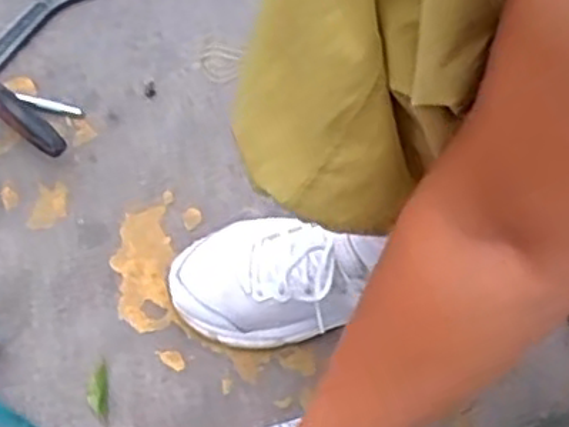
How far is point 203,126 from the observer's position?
0.790 metres

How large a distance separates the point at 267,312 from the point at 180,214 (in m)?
0.133

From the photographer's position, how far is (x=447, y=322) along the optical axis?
39.7 cm

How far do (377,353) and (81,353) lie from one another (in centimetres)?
34.7

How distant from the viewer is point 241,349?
699 millimetres

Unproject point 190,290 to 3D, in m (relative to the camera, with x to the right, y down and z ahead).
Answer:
(-0.076, 0.062, 0.684)

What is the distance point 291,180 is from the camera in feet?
1.434

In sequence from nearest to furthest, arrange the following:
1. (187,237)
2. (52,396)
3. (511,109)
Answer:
(511,109)
(52,396)
(187,237)

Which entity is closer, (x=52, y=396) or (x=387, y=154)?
(x=387, y=154)

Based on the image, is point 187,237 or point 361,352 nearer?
point 361,352

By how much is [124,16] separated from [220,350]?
0.348 meters

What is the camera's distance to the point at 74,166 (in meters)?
0.759

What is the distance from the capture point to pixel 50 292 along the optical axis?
0.707m

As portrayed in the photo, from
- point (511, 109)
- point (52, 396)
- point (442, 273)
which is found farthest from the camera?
point (52, 396)

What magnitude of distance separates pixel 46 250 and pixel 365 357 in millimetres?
394

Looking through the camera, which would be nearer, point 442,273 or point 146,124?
point 442,273

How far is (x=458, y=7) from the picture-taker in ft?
1.047

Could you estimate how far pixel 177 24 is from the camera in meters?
0.834

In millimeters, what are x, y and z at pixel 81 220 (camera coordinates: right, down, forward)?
(-177, 6, 736)

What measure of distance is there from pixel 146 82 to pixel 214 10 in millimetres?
109

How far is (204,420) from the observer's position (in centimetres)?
68.4

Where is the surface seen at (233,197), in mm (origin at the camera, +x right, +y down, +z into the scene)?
(-46, -14, 762)

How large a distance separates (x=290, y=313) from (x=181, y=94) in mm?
246
